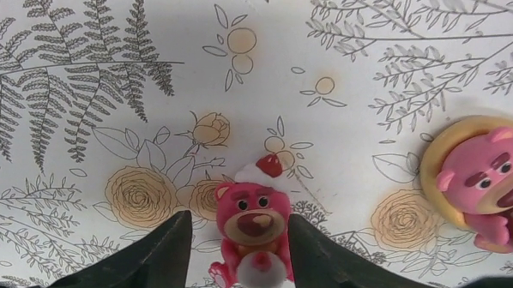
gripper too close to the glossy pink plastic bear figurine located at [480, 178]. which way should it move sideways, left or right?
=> left
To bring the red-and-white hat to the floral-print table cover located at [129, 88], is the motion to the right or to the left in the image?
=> left
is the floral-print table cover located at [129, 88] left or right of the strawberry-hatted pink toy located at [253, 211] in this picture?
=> left
